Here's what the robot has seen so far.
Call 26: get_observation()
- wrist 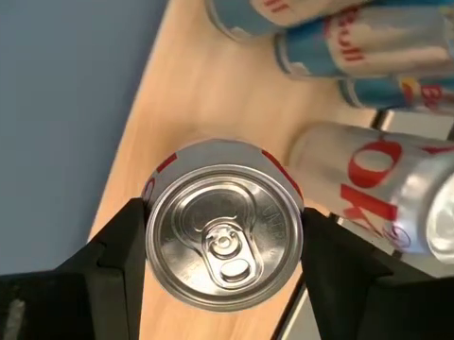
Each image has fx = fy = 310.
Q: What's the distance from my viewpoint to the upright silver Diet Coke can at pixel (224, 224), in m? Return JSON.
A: {"answer_m": 0.100}
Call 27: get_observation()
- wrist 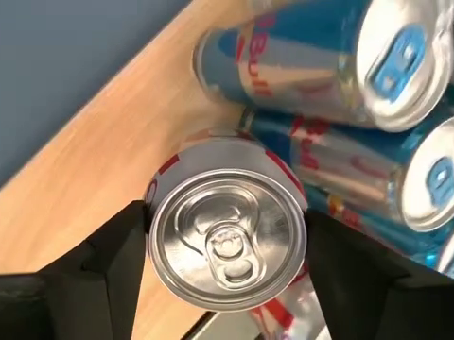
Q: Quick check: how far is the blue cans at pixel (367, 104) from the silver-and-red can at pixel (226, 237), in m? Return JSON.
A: {"answer_m": 0.065}
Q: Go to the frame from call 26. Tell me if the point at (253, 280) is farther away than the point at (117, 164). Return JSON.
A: {"answer": false}
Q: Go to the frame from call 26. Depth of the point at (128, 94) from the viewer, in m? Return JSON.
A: {"answer_m": 0.254}
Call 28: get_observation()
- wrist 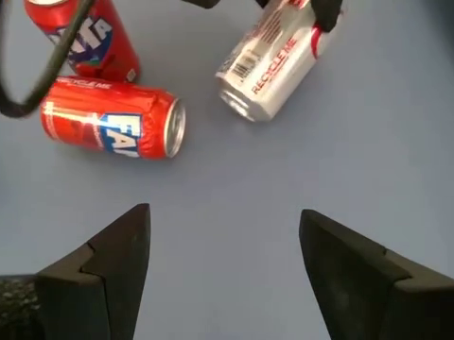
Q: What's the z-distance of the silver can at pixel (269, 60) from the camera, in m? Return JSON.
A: {"answer_m": 0.242}
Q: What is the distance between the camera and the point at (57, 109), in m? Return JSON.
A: {"answer_m": 0.250}
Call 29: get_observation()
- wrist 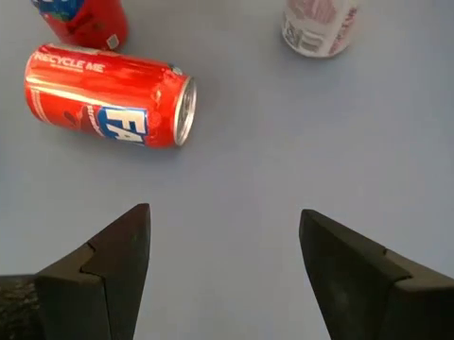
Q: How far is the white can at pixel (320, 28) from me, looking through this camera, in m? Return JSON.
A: {"answer_m": 0.257}
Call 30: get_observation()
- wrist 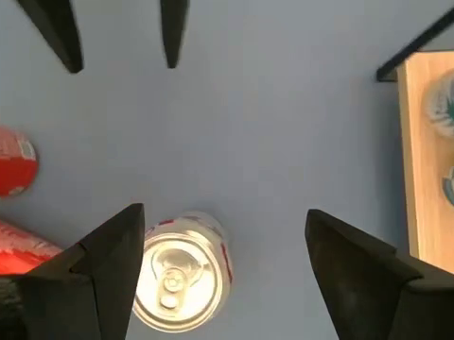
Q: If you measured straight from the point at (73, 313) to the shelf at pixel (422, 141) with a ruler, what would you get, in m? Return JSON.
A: {"answer_m": 0.284}
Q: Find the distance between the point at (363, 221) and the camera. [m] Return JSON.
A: {"answer_m": 0.306}
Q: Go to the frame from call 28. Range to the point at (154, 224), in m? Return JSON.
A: {"answer_m": 0.284}
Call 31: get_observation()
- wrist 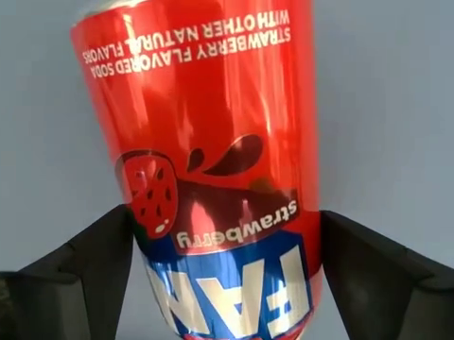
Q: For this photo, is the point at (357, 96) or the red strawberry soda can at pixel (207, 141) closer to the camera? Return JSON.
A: {"answer": "red strawberry soda can at pixel (207, 141)"}
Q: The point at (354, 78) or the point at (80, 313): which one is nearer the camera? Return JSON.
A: {"answer": "point at (80, 313)"}
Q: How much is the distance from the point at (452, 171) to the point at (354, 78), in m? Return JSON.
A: {"answer_m": 0.054}
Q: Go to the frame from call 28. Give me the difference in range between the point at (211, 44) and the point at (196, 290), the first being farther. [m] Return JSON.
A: {"answer_m": 0.100}
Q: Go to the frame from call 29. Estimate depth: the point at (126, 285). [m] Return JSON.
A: {"answer_m": 0.075}
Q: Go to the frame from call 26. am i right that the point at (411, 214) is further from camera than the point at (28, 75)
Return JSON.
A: {"answer": false}
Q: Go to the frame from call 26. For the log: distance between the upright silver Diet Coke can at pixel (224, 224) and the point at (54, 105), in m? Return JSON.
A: {"answer_m": 0.202}
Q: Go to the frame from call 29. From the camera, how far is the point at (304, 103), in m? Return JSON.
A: {"answer_m": 0.282}
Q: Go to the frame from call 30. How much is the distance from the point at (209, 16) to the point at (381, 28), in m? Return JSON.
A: {"answer_m": 0.174}
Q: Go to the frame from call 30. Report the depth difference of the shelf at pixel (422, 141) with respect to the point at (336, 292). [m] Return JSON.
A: {"answer_m": 0.174}
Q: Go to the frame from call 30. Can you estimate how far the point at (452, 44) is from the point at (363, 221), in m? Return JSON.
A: {"answer_m": 0.191}
